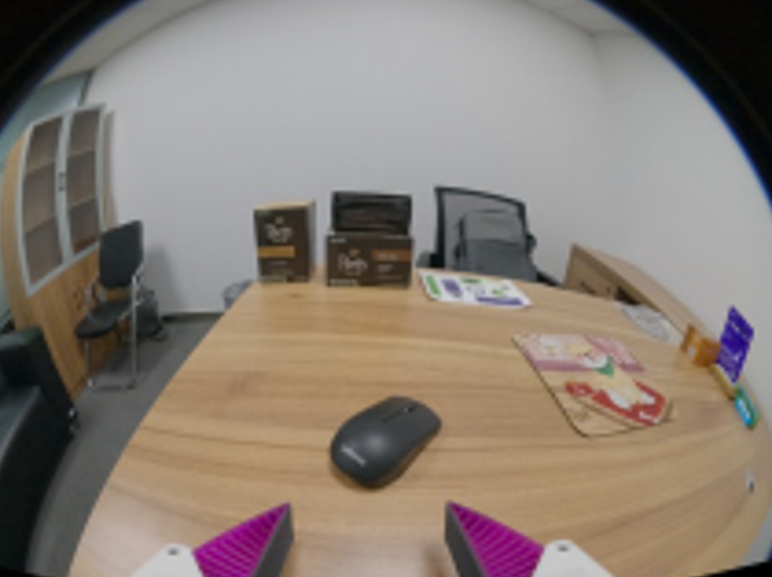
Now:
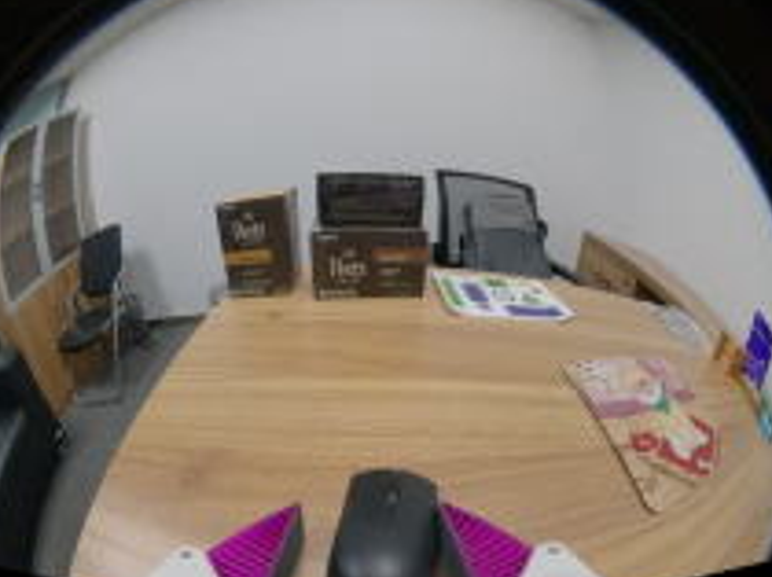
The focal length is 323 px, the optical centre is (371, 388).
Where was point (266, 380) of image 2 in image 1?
[291, 334]
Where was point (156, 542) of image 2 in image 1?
[204, 426]
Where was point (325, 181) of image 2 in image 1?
[338, 197]
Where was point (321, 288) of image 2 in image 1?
[332, 277]
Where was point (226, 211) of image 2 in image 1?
[262, 215]
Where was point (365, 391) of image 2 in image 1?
[361, 342]
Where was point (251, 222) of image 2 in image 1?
[281, 225]
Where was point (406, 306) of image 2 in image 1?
[395, 294]
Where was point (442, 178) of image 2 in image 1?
[441, 194]
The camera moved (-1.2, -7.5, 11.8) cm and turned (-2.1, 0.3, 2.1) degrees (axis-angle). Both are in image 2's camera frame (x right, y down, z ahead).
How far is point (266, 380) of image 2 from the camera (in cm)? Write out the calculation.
Match in image 1: (291, 334)
Lens distortion: small
Corrected for the turn = (291, 334) rotated by (2.1, -0.3, -2.1) degrees = (287, 325)
Disparity in y = 325 - 380 = -55 px
Pixels from centre = 325 - 388 = -63 px
Depth = (focal length * move down - pixels from centre * move ahead) / disparity = (323 * (-7.5) - (-63) * 11.8) / (-55) = (-2422.5 - (-743.4)) / (-55) = -1679.1 / (-55) = 30.5 cm
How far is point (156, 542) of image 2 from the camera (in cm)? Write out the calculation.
Match in image 1: (204, 426)
Lens distortion: too large to triangulate
Depth ≈ 16.8 cm
